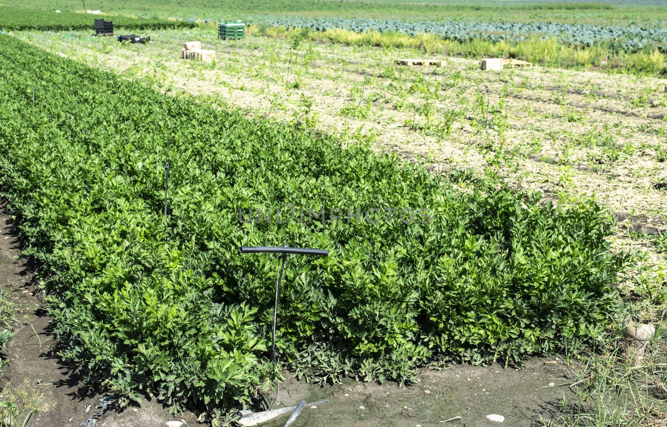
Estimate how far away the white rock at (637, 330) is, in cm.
480.1
